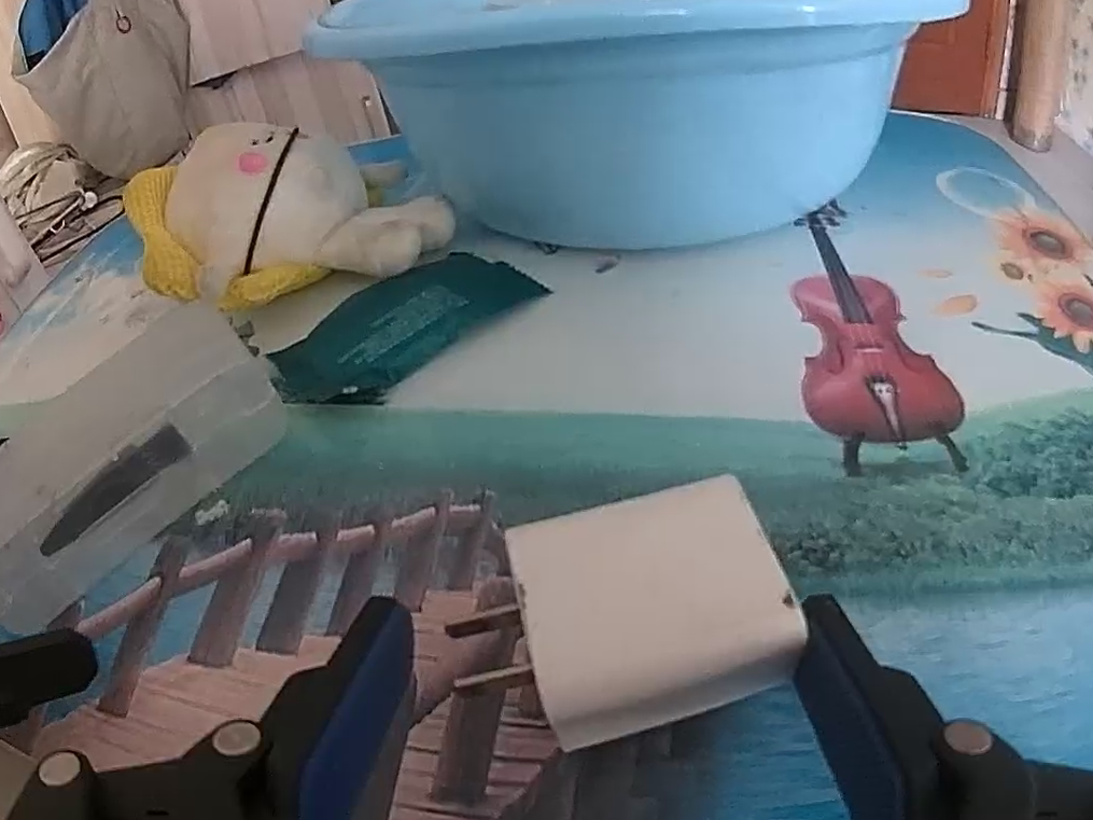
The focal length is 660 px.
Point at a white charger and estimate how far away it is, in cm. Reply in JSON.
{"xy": [663, 608], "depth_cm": 10.4}
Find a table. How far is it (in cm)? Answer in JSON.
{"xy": [1092, 672], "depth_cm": 10.3}
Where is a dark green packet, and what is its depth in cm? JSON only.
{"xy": [404, 328], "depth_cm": 19.3}
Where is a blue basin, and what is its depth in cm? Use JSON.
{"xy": [631, 133], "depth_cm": 16.8}
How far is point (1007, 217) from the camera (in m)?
0.227
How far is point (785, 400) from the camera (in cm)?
16.8
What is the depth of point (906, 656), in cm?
11.6
